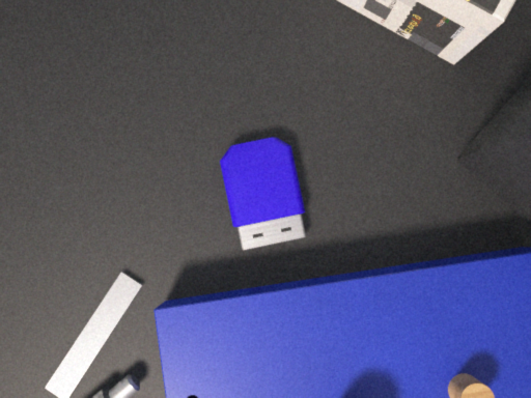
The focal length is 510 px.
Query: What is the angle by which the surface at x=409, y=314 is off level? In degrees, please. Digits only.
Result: 0
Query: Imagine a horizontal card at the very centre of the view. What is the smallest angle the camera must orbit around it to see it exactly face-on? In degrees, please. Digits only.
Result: 3
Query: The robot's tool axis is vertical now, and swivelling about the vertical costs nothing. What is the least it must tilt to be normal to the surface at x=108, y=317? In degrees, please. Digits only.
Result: 0
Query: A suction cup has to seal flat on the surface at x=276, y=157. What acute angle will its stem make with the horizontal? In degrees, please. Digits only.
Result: 90
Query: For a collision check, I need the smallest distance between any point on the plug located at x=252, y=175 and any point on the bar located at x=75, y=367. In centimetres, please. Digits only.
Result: 5.3
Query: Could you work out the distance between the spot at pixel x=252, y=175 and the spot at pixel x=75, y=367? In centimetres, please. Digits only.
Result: 12.9
